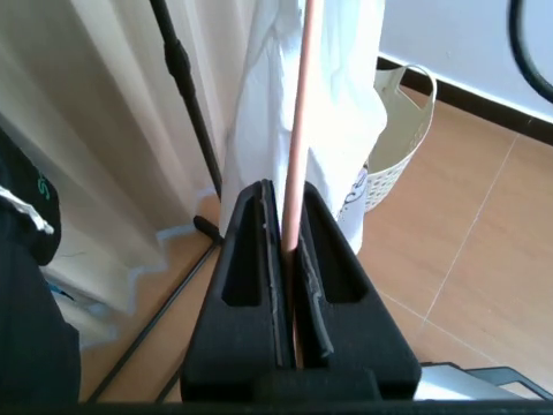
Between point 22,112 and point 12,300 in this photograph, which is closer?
point 12,300

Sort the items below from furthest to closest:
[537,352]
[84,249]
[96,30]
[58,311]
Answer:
[537,352] > [84,249] > [96,30] > [58,311]

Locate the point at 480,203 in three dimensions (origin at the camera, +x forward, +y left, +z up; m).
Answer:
(1.337, -0.699, 0.014)

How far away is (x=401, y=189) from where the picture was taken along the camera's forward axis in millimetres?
1378

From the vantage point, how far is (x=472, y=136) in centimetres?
147.0

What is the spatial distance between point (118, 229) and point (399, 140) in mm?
906

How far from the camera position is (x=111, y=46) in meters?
0.66

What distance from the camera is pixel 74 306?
94.7 cm

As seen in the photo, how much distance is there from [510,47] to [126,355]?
1.57 metres

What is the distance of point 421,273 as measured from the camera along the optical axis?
1234mm

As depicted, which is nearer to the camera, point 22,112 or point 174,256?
point 22,112

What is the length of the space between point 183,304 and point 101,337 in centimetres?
26.6

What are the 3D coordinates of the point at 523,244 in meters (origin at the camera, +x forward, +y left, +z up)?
(1.261, -0.792, -0.120)

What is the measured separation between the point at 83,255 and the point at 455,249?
112.2cm

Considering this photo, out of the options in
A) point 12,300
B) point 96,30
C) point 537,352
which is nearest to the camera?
point 12,300

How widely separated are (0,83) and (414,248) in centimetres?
118.4

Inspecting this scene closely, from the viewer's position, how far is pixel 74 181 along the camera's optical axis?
740 mm

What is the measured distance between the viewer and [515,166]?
4.586 ft

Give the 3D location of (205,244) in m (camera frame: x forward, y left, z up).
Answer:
(1.317, 0.249, -0.131)

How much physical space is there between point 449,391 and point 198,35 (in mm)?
974

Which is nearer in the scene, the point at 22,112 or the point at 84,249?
the point at 22,112

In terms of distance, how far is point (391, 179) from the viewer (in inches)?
41.29

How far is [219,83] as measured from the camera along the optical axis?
43.63 inches
